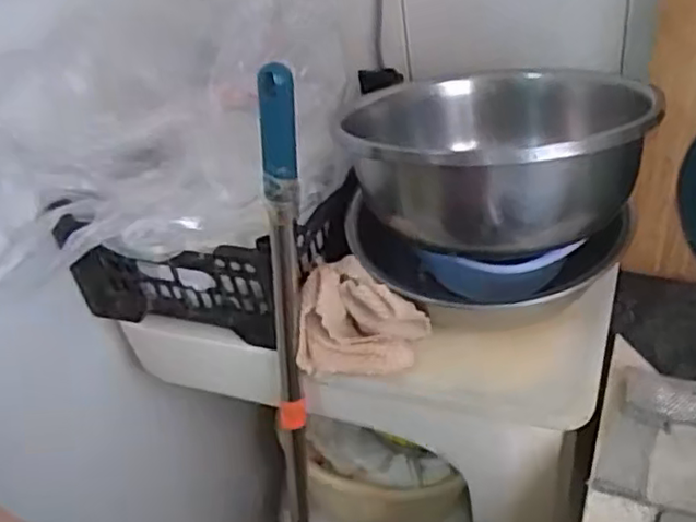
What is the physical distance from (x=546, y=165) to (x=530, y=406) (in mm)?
221

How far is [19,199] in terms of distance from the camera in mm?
685

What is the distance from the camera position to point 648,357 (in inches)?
28.86

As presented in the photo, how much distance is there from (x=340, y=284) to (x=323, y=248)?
0.309ft

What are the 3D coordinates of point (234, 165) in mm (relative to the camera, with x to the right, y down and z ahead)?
(-100, -87, 695)

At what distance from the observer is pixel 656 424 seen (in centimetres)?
66.1

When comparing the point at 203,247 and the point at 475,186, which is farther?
the point at 203,247

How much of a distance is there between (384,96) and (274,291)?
247mm

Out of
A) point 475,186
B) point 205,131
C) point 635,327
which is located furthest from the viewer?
point 635,327

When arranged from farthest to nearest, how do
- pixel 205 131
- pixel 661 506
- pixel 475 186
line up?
pixel 205 131
pixel 661 506
pixel 475 186

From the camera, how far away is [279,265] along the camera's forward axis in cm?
65.0

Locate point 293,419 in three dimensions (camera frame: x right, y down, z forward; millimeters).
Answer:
(-49, 153, 712)

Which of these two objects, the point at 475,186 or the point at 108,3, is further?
the point at 108,3

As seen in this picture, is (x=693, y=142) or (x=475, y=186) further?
(x=693, y=142)

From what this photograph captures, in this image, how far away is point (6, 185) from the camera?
674 millimetres

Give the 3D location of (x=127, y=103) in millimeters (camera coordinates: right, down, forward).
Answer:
(-190, -139, 684)

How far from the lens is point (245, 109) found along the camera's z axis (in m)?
0.697

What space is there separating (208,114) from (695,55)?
1.524 feet

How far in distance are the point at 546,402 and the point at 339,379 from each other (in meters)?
0.190

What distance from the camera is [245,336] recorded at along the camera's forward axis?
746 mm

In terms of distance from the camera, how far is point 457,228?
59.0 centimetres

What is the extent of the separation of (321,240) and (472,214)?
207 mm

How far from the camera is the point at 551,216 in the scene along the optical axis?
1.862ft
